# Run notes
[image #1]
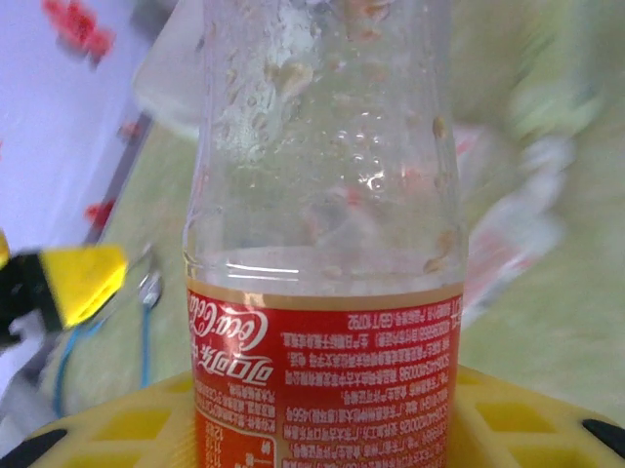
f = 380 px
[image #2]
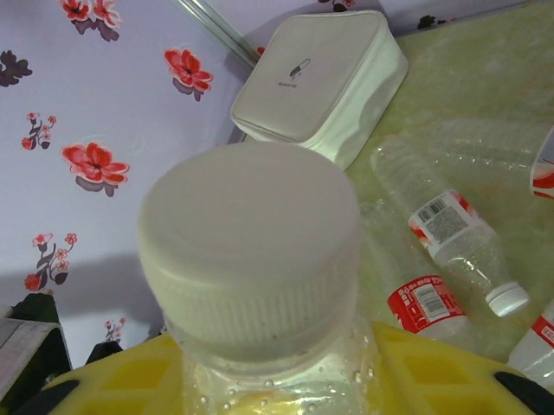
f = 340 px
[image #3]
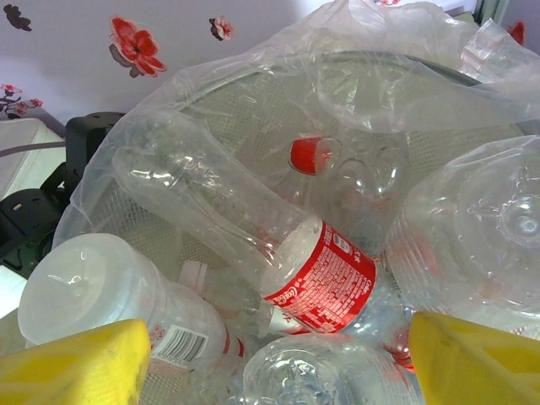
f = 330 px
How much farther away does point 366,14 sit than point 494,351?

Roughly 0.123 meters.

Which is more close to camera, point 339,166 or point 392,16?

Point 392,16.

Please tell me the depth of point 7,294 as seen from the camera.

Roughly 0.269 meters.

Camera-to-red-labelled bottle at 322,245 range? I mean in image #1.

Roughly 0.059 meters.

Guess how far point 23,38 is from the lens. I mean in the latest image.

Roughly 0.543 meters.

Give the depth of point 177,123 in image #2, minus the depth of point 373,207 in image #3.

0.503 meters.

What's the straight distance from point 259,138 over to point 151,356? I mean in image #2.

Roughly 0.507 meters.

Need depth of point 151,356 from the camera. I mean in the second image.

Roughly 0.073 meters.

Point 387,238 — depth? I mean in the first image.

Roughly 0.061 meters.

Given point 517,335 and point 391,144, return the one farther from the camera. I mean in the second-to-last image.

Point 391,144.

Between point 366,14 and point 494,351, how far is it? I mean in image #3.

Roughly 0.189 meters.

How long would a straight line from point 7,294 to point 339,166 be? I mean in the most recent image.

Roughly 0.287 meters.

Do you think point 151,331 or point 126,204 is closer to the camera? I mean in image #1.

Point 151,331.

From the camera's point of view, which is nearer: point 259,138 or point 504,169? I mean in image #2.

Point 504,169.

